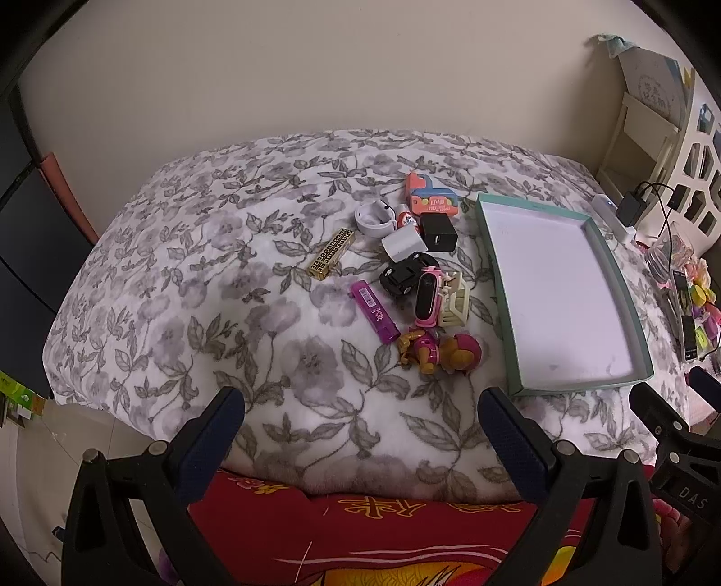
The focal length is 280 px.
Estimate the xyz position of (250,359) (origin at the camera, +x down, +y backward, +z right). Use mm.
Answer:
(54, -283, -118)

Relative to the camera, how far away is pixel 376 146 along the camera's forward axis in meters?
0.515

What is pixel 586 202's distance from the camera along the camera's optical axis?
1.332ft

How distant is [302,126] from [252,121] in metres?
0.146

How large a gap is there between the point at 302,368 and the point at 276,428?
0.067 meters

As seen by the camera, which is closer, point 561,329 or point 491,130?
point 561,329

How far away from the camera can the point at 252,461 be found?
0.723ft

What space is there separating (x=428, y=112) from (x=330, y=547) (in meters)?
0.744

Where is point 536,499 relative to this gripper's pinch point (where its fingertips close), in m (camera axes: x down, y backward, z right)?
(0.021, 0.076, 0.052)

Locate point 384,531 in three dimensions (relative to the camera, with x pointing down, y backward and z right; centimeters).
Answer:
(12.5, -12.0, 1.4)

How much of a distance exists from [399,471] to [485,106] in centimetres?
72.9

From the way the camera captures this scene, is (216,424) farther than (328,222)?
No

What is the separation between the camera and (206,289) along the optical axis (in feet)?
1.115

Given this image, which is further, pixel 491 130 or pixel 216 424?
pixel 491 130

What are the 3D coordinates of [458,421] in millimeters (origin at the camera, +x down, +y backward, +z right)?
(105, -233, 93)

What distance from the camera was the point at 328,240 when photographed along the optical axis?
36.8 centimetres

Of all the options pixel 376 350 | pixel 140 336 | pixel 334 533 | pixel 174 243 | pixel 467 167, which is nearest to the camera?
pixel 334 533

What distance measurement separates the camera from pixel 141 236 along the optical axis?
1.431ft

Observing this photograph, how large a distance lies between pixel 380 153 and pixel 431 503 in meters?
0.549

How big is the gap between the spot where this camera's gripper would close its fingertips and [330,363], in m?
0.148

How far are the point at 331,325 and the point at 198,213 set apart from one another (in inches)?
14.75

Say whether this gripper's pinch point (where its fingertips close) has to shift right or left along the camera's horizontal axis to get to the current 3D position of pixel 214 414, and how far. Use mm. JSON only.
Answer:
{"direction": "left", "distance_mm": 49}

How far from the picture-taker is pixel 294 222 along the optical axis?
39.6 cm

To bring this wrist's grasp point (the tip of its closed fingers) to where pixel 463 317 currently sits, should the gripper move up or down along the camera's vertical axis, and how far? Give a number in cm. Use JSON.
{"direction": "up", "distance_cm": 2.7}

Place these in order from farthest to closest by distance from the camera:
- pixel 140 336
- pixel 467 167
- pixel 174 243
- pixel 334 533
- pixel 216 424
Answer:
pixel 467 167 → pixel 174 243 → pixel 140 336 → pixel 334 533 → pixel 216 424

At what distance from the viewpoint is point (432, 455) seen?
21.8 centimetres

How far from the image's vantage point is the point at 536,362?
25.3 centimetres
